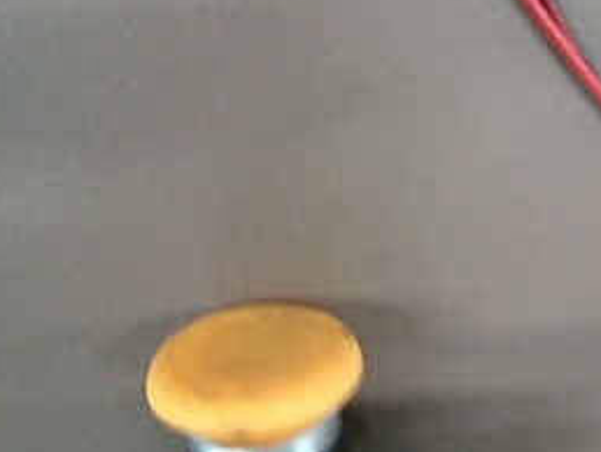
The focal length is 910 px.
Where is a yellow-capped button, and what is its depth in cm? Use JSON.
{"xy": [252, 376], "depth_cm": 16.0}
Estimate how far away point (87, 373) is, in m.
0.184
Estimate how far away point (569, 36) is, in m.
0.163
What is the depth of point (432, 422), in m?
0.187
